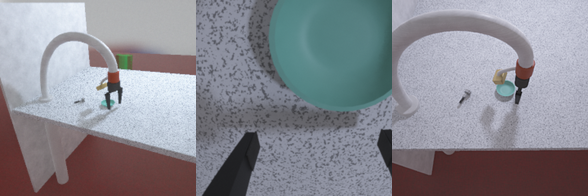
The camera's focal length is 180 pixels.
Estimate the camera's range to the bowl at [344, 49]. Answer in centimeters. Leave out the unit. 9.7
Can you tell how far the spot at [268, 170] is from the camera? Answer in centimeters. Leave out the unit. 15.6
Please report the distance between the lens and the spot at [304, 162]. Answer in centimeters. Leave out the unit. 14.7
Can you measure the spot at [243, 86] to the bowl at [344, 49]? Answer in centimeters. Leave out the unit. 7.0
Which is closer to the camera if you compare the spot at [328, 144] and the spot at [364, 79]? spot at [364, 79]
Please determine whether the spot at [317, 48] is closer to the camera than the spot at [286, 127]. yes
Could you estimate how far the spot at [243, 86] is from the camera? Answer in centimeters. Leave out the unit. 11.7
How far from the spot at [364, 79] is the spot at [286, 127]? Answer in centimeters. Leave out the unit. 6.6
